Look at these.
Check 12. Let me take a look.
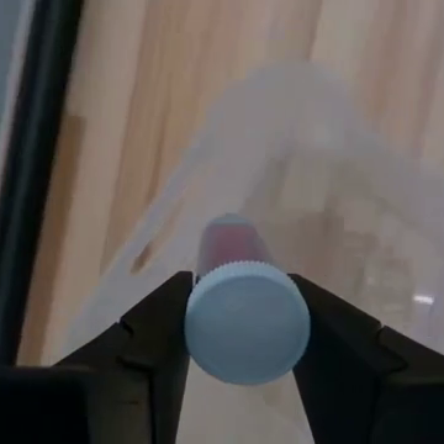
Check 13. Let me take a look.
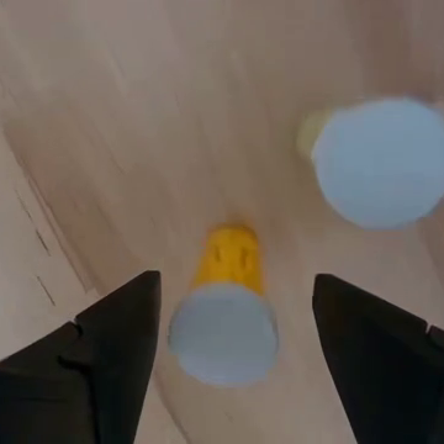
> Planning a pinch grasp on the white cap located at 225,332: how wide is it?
I'd estimate 25 mm.
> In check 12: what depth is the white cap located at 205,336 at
Roughly 81 mm.
